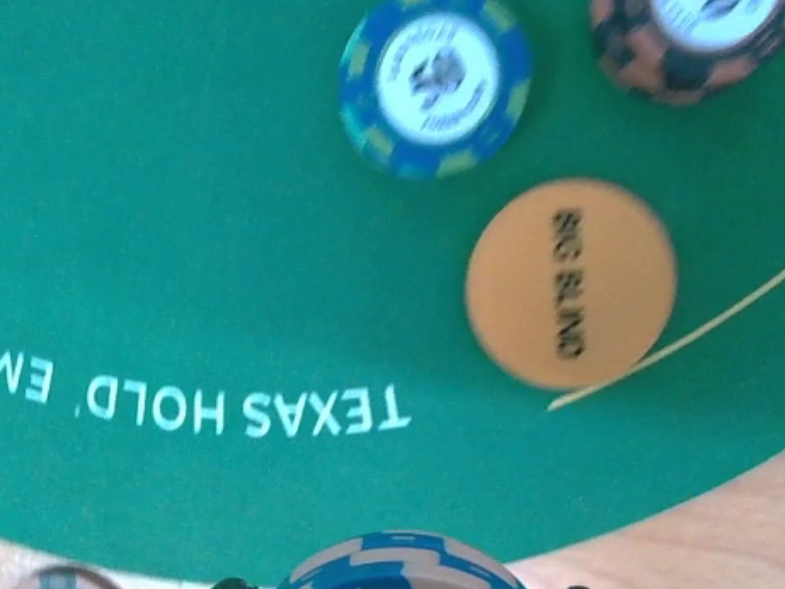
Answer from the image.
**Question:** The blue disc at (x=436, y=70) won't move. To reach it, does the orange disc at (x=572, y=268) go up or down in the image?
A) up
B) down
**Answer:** A

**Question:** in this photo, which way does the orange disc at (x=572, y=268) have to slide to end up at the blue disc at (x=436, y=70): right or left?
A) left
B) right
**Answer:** A

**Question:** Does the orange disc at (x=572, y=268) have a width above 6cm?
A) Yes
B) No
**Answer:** B

